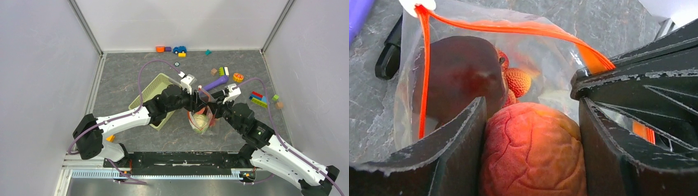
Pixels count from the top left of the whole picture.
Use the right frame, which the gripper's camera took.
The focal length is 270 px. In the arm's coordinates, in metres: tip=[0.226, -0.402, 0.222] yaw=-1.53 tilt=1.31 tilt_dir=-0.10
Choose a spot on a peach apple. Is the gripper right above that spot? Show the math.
Peach apple: at (532, 161)
Where the gripper would land: (456, 147)
Gap right in the picture: about -0.017 m (measured parallel to the ground, though from here the point appears right of the landing spot)
Gap up in the picture: about -0.032 m
Picture right, in the arm's axes = (cos(yaw), sin(yaw)) = (cos(-1.53), sin(-1.53)) = (0.041, -0.999)
Picture up, in the arm's axes = (-sin(yaw), cos(yaw)) = (0.999, 0.041)
Move = gap right * picture right + gap up * picture up = -0.017 * (0.041, -0.999) + (-0.032) * (0.999, 0.041) = (-0.033, 0.016) m
New position = tip + move = (0.226, -0.402) + (-0.033, 0.016) = (0.193, -0.386) m
Length of the move = sqrt((-0.033)^2 + 0.016^2) = 0.037 m
Lined up (within 0.02 m)? 0.037 >= 0.02, so no
